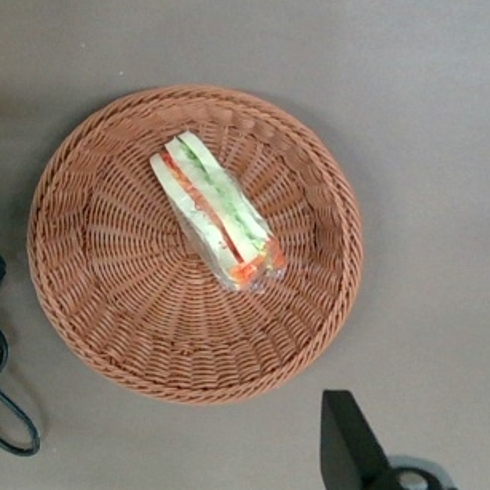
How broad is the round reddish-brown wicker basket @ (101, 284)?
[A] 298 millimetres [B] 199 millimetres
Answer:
A
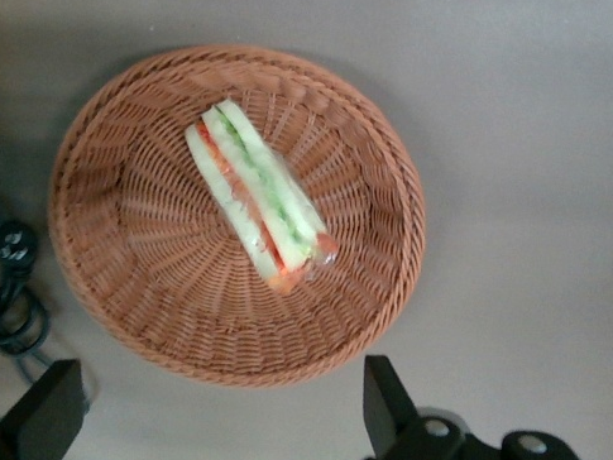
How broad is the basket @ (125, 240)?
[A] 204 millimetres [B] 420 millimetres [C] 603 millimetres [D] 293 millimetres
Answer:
D
